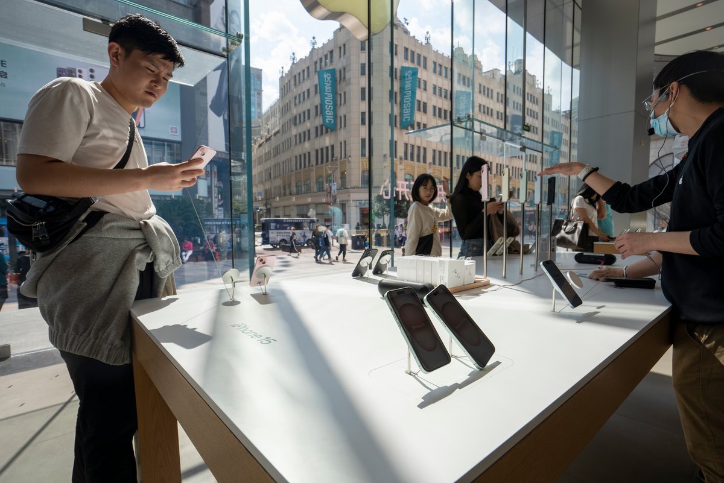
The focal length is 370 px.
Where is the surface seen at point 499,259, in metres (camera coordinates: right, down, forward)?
(0.91, 0.12, 2.44)

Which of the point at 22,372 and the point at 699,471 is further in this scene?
the point at 22,372

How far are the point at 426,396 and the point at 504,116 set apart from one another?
5.80 metres

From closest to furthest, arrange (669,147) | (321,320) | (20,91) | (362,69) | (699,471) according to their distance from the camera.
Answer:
1. (321,320)
2. (699,471)
3. (20,91)
4. (669,147)
5. (362,69)

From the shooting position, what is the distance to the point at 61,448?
1676 millimetres

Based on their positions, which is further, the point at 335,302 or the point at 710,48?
the point at 710,48

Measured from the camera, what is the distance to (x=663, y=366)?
102 inches

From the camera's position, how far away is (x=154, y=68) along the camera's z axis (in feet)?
3.53

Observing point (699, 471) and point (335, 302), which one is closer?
point (335, 302)

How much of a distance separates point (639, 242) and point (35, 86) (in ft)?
10.3

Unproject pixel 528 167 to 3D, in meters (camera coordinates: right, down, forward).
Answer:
(2.84, -1.26, 6.23)

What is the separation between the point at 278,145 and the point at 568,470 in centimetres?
2376

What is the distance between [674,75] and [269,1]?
121 inches

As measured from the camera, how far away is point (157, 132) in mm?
2398

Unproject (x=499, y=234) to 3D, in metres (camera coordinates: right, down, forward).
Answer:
(1.02, -0.05, 2.70)

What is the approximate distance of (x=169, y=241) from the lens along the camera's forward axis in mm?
1160

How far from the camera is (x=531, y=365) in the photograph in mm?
685

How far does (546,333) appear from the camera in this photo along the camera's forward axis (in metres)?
0.88

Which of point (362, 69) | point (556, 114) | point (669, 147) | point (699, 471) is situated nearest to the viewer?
point (699, 471)

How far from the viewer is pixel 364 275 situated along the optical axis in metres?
1.75

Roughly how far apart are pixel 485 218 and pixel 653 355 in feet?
2.80

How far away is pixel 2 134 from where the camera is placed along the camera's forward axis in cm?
208

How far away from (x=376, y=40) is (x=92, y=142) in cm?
387
